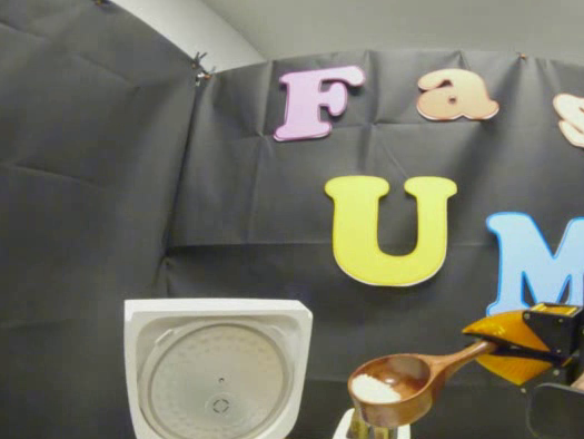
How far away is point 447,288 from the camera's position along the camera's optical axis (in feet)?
2.871

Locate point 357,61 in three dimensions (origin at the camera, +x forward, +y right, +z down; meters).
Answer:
(1.251, 0.236, -0.714)

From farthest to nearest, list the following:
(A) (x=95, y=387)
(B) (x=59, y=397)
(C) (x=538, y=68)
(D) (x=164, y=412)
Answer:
(C) (x=538, y=68) > (A) (x=95, y=387) > (B) (x=59, y=397) > (D) (x=164, y=412)

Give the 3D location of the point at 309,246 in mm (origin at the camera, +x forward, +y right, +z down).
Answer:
(1019, 51, 89)

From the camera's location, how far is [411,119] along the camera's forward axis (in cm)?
107.4

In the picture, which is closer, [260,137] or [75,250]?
[75,250]

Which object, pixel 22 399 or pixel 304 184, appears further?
pixel 304 184

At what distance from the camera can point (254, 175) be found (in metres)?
1.171

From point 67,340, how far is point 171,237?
530mm

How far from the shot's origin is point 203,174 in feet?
4.037

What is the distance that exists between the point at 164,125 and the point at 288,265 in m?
0.757

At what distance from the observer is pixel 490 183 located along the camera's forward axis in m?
0.919

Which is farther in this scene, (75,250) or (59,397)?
(75,250)

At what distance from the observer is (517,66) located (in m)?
0.999

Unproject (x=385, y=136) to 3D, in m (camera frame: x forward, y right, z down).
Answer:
(1.084, 0.288, -0.311)

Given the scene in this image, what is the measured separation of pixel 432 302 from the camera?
2.876 feet

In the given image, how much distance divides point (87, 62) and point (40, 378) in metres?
1.063

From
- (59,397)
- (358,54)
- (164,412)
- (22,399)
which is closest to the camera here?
(164,412)

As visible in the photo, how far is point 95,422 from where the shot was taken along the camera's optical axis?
0.728 meters

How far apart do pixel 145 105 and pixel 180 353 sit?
3.543 feet

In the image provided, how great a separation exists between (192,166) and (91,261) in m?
0.539

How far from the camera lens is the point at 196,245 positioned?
113.1 cm

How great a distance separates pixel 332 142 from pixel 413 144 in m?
0.259
